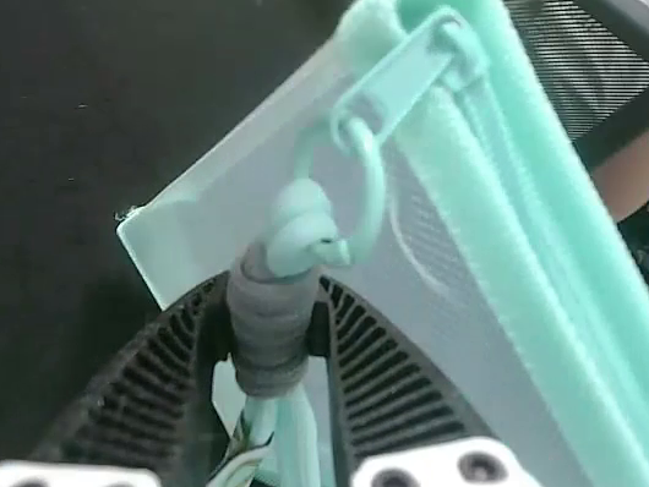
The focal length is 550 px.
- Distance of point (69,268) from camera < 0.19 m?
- no
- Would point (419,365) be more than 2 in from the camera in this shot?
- yes
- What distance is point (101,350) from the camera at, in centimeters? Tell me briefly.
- Seen from the camera, point (101,350) lies at a depth of 23.6 cm.
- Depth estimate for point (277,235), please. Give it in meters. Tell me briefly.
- Point (277,235) lies at roughly 0.111 m from the camera.
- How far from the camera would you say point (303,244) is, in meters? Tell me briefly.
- In camera coordinates, point (303,244) has a depth of 0.109 m.
